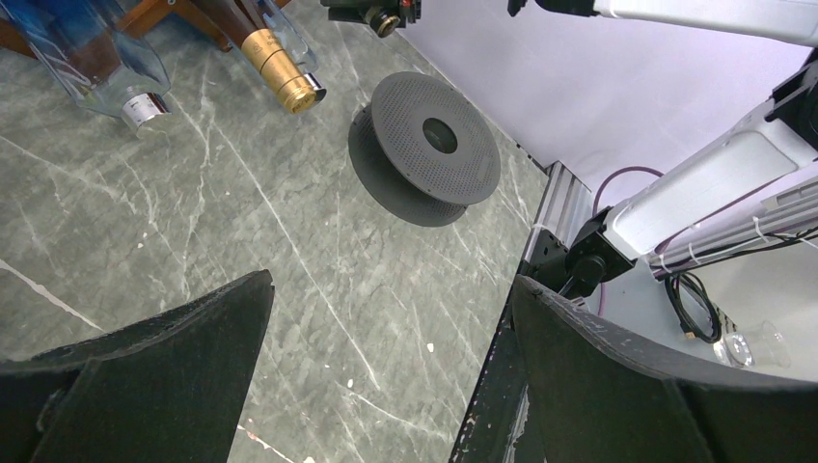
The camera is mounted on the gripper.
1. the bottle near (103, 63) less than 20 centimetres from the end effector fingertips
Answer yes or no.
No
